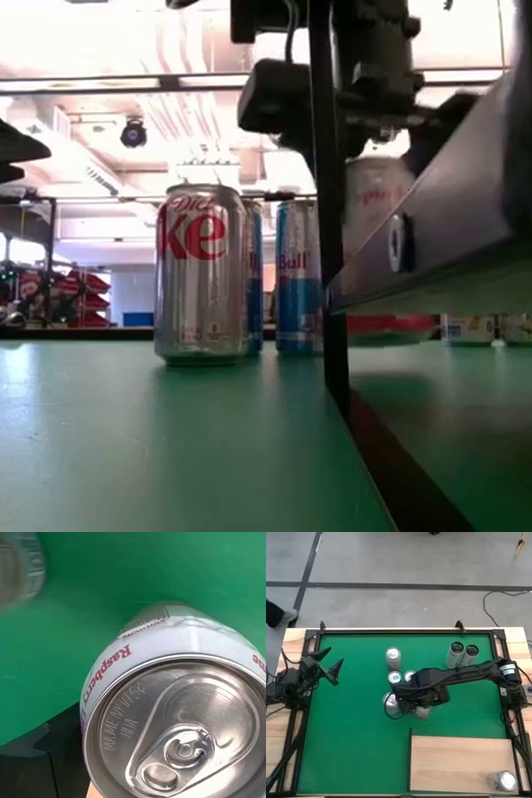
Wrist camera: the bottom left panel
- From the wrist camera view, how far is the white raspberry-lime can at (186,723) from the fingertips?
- Roughly 3.9 cm.
